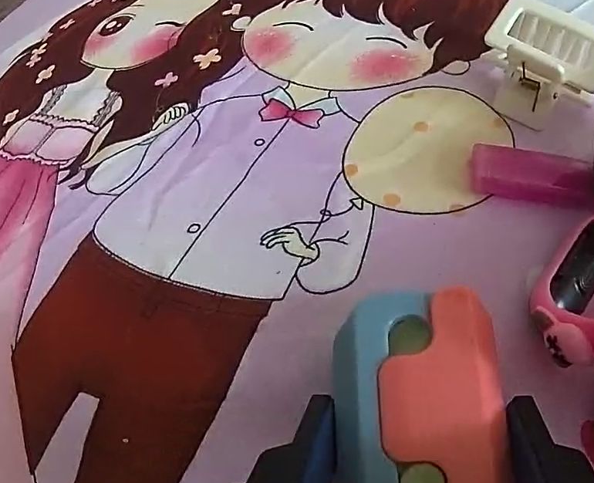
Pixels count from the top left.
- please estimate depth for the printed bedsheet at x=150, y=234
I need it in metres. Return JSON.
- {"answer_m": 0.164}
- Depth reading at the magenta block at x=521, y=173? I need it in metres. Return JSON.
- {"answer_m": 0.147}
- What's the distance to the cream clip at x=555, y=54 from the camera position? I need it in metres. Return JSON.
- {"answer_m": 0.161}
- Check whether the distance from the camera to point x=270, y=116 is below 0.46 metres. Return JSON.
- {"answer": true}
